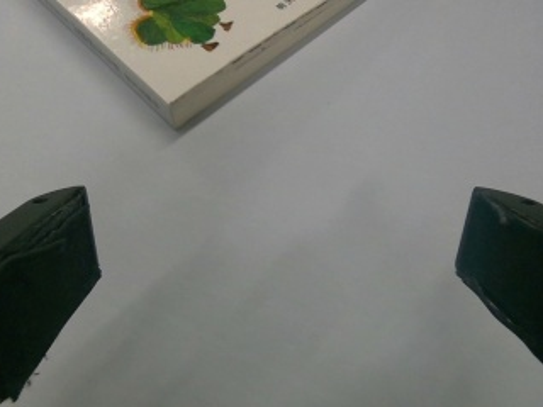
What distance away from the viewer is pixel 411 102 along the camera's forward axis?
163 mm

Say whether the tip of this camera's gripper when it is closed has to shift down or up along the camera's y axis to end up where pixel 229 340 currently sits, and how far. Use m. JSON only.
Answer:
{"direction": "down", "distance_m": 0.037}

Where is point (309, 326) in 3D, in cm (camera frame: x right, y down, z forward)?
(1.2, 4.1, 12.2)

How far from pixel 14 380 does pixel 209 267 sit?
0.242 ft

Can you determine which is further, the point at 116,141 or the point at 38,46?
the point at 38,46

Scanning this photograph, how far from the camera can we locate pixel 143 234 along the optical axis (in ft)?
0.435

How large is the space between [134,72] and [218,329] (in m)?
0.105

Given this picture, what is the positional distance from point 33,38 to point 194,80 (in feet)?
0.311

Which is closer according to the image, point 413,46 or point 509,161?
point 509,161

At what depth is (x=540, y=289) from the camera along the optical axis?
0.219ft

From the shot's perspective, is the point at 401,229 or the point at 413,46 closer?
the point at 401,229

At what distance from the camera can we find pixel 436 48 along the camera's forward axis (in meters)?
0.177

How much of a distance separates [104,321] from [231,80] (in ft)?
0.351

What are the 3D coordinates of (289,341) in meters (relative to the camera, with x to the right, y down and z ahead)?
(0.006, 0.045, 0.120)

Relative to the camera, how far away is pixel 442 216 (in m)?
0.141

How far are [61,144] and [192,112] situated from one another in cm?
5.5

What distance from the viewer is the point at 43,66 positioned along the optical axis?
164mm

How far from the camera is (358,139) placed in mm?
154

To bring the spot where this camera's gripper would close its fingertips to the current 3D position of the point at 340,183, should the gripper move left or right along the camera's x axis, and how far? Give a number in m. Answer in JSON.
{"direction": "right", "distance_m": 0.023}

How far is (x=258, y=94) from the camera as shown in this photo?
0.162 m

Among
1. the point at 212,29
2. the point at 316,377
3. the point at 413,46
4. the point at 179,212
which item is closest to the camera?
the point at 316,377

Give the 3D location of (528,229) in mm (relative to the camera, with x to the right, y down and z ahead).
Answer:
(44, 5, 66)

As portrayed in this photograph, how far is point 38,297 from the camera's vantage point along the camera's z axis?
6.4 cm

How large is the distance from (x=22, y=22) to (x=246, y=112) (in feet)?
0.411

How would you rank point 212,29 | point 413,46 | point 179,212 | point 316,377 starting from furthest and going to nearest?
point 413,46
point 212,29
point 179,212
point 316,377

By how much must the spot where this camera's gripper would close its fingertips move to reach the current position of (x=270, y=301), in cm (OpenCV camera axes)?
(-0.4, 2.5, 1.1)

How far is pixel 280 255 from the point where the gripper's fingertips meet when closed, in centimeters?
2.1
